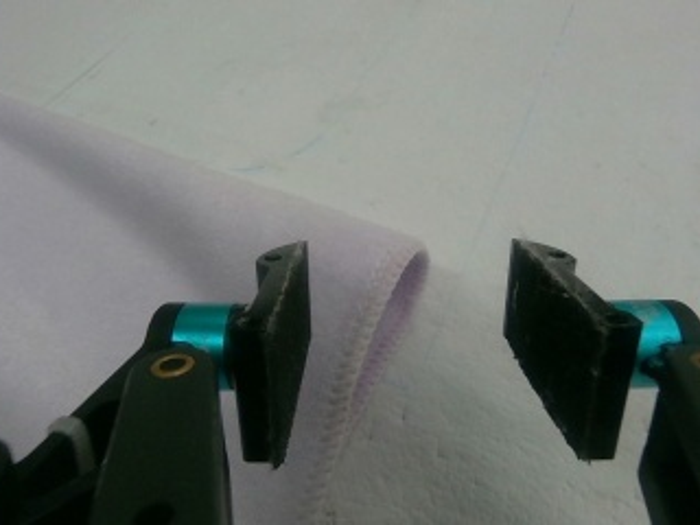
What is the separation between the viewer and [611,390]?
7.1cm

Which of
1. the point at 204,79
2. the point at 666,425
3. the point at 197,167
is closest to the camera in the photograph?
the point at 666,425

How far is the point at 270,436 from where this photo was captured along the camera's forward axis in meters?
0.076

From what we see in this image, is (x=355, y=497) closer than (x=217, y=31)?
Yes

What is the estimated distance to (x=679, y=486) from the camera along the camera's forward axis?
6.3 cm

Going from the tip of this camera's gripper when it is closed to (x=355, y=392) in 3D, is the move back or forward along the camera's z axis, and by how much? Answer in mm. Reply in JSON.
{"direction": "forward", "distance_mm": 19}

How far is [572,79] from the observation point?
193 mm

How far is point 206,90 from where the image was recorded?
0.216m

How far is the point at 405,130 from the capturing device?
7.37 inches

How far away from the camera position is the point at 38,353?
5.90 inches

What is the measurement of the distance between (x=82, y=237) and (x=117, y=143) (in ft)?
0.159

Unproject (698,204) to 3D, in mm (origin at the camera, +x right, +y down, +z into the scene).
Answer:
(115, -19, 152)

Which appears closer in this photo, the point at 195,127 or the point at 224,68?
the point at 195,127

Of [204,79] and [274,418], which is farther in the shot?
[204,79]

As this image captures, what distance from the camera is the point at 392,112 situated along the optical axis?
0.193 metres

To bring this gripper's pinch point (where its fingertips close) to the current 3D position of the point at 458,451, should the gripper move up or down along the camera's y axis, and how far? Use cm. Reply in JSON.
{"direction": "down", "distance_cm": 4.2}

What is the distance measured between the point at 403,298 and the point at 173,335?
3.15 inches

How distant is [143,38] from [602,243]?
0.786 ft

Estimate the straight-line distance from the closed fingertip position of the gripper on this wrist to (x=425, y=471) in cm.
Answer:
4.7

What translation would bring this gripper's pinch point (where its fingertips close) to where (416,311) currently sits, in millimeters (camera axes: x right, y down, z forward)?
(9, 8, 31)

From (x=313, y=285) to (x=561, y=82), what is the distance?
0.136m

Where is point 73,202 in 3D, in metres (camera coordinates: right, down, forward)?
(-0.107, -0.023, 0.185)

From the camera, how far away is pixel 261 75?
218 mm

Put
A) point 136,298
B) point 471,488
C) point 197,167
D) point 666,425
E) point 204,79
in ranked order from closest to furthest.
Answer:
1. point 666,425
2. point 471,488
3. point 136,298
4. point 197,167
5. point 204,79

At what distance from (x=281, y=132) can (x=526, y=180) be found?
9.7 centimetres

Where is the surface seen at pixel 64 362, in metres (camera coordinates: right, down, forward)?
(-0.088, 0.031, 0.147)
